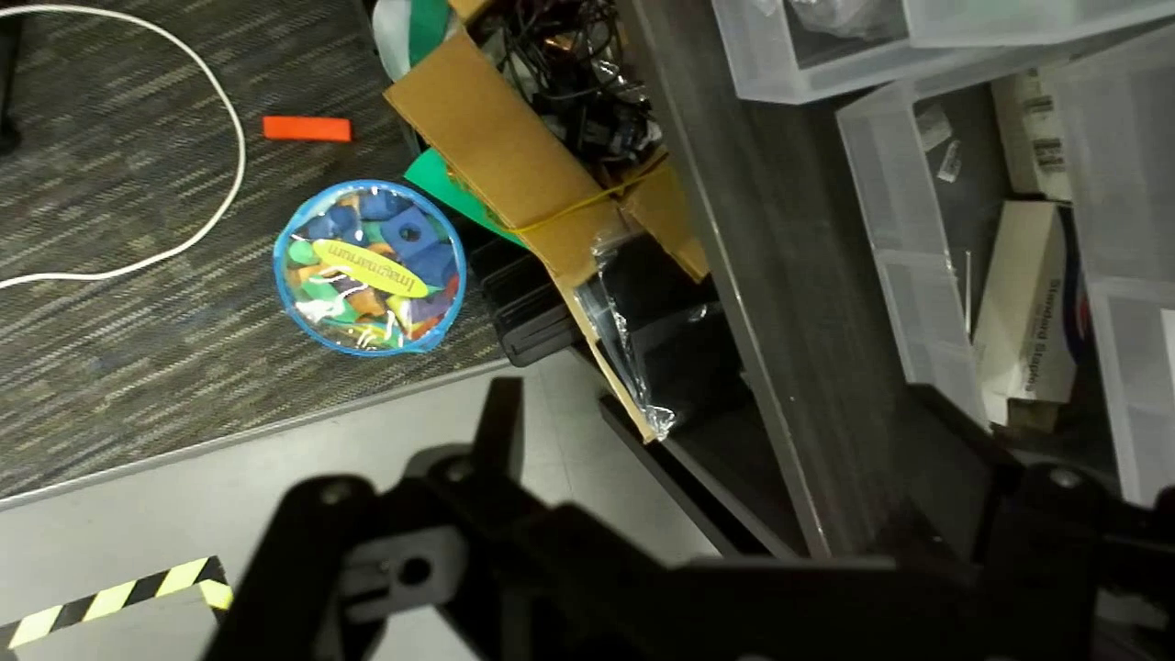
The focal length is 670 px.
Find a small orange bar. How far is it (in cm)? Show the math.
Pixel: (307, 128)
Edge pixels: (261, 127), (352, 130)
Size in pixels = √((352 - 261)² + (130 - 127)²) = 91 px
True size ≈ 17.3 cm
Depth = focal length · true size / size in pixels = 670 · 17.3 / 91 = 127.4 cm
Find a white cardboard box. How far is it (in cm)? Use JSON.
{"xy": [1024, 312], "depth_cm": 36.7}
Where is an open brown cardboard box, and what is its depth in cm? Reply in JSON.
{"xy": [506, 147], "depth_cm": 57.2}
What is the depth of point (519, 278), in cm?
118.1
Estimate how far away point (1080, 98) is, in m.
0.224
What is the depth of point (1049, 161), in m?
0.357
